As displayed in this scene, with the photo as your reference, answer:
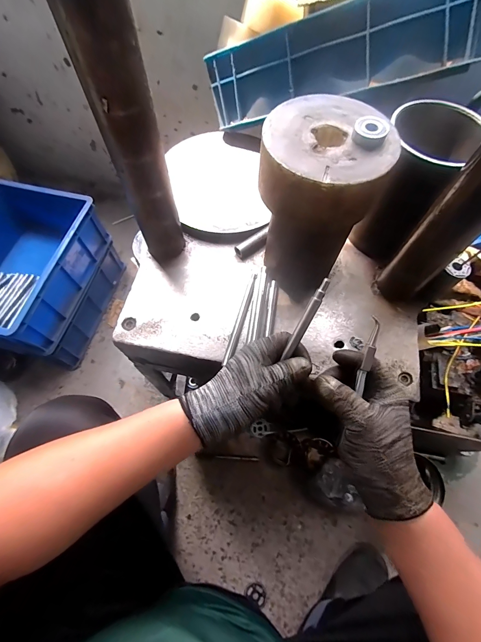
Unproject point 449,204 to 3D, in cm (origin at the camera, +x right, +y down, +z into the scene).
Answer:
(23.7, -13.2, 34.1)

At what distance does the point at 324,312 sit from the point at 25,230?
90.9cm

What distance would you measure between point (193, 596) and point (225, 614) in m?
0.047

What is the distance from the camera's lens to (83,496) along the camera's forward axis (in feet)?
0.932

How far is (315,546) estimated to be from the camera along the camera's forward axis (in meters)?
0.709

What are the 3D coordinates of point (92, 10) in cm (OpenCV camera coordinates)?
(-11.5, -24.1, 23.3)

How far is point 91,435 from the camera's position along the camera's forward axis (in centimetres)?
30.8

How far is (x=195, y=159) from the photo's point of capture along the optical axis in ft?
1.995

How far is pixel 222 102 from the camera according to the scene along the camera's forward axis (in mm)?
564

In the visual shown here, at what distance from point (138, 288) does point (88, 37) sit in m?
0.303

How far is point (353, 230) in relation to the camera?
1.697ft

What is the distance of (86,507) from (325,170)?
1.323ft

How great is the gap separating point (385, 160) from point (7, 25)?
3.395ft

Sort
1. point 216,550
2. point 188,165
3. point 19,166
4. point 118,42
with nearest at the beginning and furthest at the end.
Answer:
point 118,42
point 188,165
point 216,550
point 19,166

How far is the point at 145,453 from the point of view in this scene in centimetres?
29.5

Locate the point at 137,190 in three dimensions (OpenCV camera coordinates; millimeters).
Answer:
(-136, -173, 396)

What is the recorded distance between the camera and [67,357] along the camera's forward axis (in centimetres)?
83.1

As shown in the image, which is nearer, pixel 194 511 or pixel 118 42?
pixel 118 42

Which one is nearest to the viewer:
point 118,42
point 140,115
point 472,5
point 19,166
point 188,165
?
point 118,42

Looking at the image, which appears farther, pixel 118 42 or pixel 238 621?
pixel 238 621

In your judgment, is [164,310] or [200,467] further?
[200,467]

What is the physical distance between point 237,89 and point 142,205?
0.314 m

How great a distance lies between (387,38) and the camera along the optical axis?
1.471 ft
